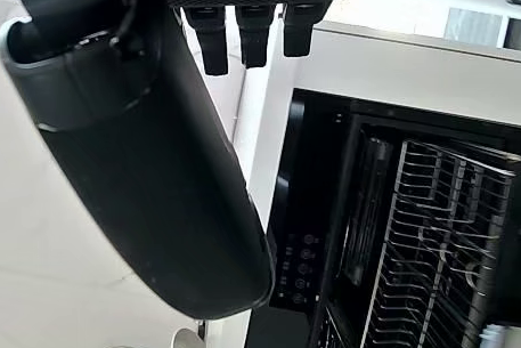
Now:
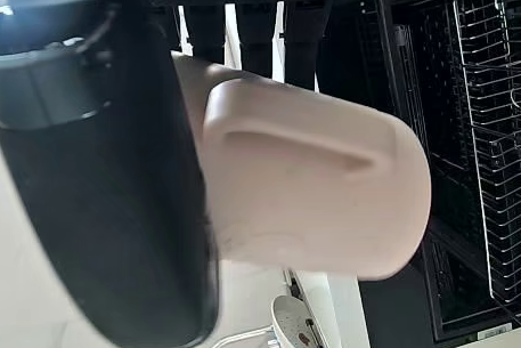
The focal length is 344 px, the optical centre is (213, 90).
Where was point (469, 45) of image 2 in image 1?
[404, 178]
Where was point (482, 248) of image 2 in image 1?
[355, 345]
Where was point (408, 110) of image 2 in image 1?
[338, 207]
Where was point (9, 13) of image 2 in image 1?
on the gripper
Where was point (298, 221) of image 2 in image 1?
hidden
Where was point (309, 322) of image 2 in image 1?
out of view
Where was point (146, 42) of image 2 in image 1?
on the gripper
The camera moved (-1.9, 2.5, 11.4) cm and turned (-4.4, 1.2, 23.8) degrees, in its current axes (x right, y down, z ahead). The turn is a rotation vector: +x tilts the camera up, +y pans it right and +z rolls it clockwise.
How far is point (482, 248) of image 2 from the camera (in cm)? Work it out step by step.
Same point in image 1: (355, 345)
Lens distortion: small
With the camera's turn undone = (355, 345) rotated by (4.4, -1.2, -23.8) degrees = (421, 233)
Parallax in x = 421 - 482 = -61 px
Pixels from centre = 421 - 213 = 208 px
Depth = (focal length × move right - pixels from centre × move ahead) / parallax = (344 × (-1.9) - 208 × 11.4) / (-61) = (-653.6 - 2371.2) / (-61) = -3024.8 / (-61) = 49.6 cm
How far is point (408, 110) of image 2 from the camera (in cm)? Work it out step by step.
Same point in image 1: (338, 207)
Lens distortion: small
With the camera's turn undone = (338, 207) rotated by (4.4, -1.2, -23.8) degrees = (358, 121)
Parallax in x = 358 - 408 = -50 px
Pixels from centre = 358 - 213 = 145 px
Depth = (focal length × move right - pixels from centre × move ahead) / parallax = (344 × (-1.9) - 145 × 11.4) / (-50) = (-653.6 - 1653) / (-50) = -2306.6 / (-50) = 46.1 cm
